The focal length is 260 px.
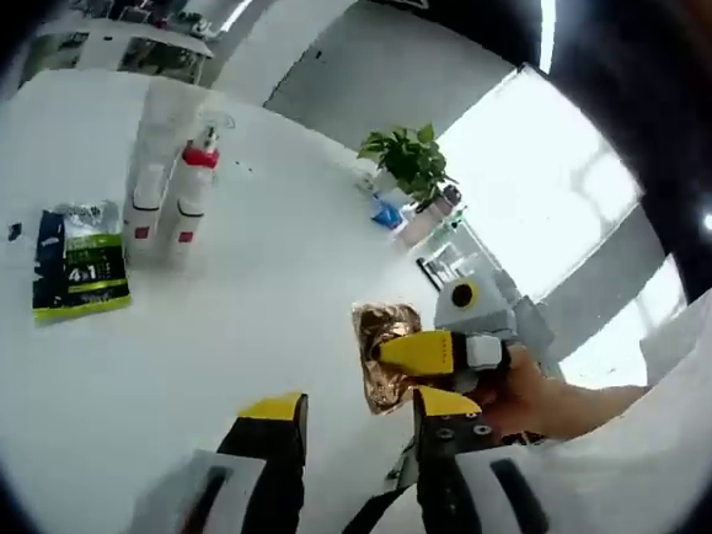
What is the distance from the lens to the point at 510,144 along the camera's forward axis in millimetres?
1837

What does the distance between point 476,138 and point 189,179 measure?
7.966ft

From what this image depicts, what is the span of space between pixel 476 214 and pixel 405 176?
4.800ft

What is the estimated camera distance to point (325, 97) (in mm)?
2544

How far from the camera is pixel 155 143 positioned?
0.159m

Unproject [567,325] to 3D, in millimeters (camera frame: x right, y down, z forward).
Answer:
(1912, 510, 1727)

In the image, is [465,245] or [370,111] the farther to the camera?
[370,111]

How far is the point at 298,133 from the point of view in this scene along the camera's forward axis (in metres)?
0.974

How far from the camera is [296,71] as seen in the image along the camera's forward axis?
263.1 centimetres

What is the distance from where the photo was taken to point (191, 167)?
7.78 inches

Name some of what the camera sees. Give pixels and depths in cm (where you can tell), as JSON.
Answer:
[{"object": "white counter", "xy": [258, 283], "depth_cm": 32.8}, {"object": "crinkled gold packet", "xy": [379, 351]}]

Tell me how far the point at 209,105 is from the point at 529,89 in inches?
103.34

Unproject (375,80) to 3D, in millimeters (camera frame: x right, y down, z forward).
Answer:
(210, -2004, 2267)

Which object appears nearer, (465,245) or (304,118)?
(465,245)

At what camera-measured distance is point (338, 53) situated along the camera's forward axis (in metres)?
2.372

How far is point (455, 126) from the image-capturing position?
2041mm

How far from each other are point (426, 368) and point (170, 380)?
0.212 m
